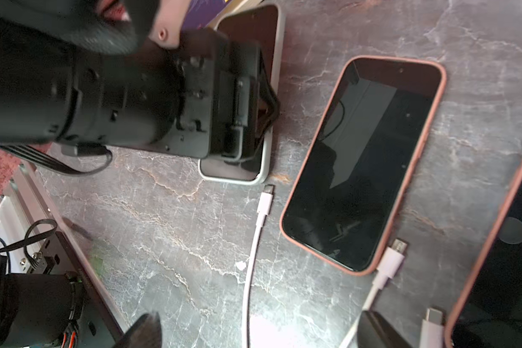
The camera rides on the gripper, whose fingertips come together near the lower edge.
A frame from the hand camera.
Input: Looking at the gripper, is the pink-cased phone off to its left or its right?
[A] left
[B] right
Output: B
Input: What distance is the pink-cased phone from the camera at?
[A] 0.422 m
[B] 0.206 m
[C] 0.865 m
[D] 0.100 m
Output: B
